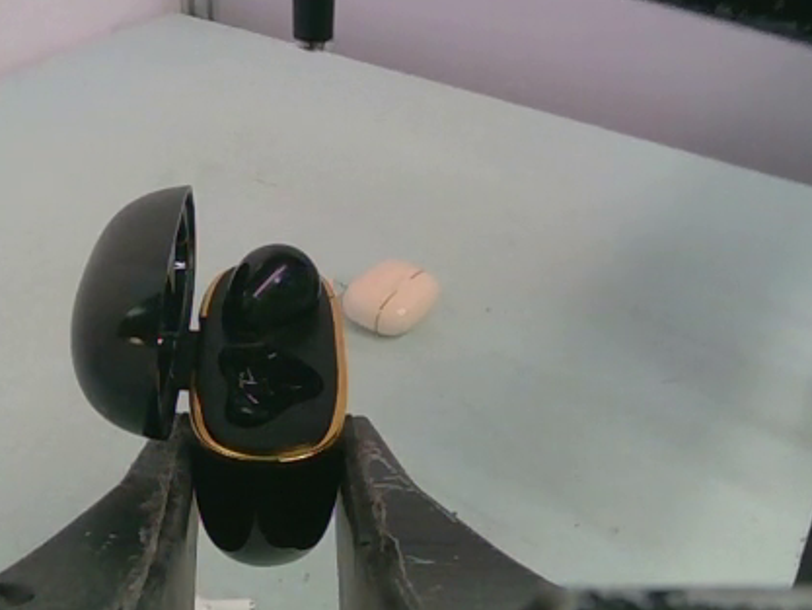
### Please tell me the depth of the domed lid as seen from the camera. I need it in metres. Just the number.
0.111

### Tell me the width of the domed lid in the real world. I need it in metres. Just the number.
0.016

